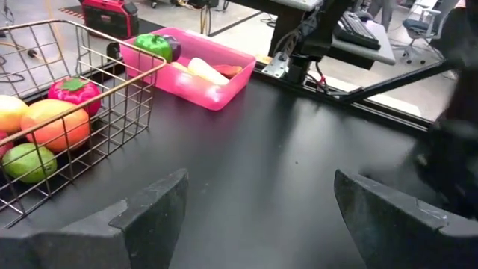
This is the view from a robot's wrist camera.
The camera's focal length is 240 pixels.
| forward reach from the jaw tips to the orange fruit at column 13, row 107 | 208 mm |
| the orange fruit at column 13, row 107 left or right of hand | left |
